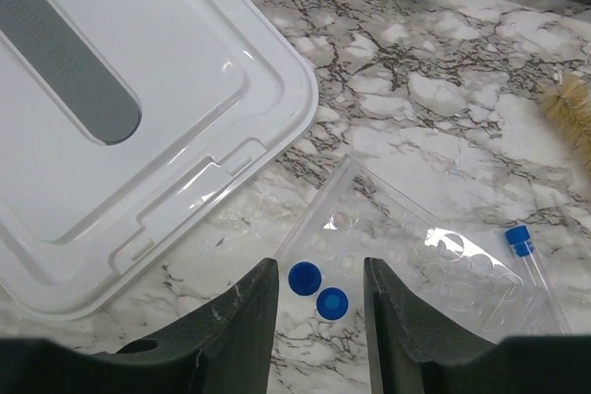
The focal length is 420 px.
[request] Going straight to the lid at (126, 89) from the bristle brush at (569, 107), does the wrist move toward the image's left or right side?
[reply] left
[request] For the shortest reach from an image edge to the lid at (126, 89), should the arm enter from the left or right edge?
[reply] left
[request] Would moving the gripper left in the camera's view bring it closer to the bristle brush at (569, 107)?
[reply] no
